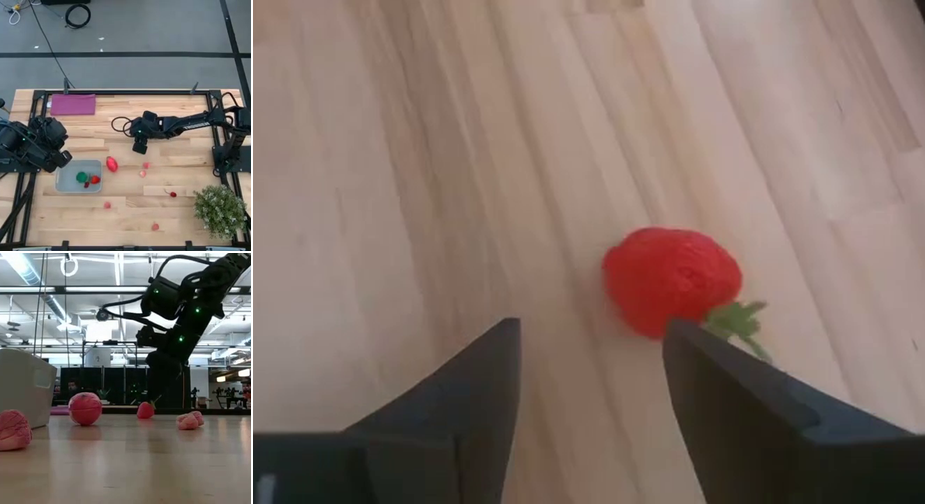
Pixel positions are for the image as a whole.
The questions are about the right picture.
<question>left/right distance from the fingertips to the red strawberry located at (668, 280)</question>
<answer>Roughly 0.023 m right.</answer>
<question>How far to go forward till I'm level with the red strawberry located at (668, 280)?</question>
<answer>Around 0.030 m to go.</answer>
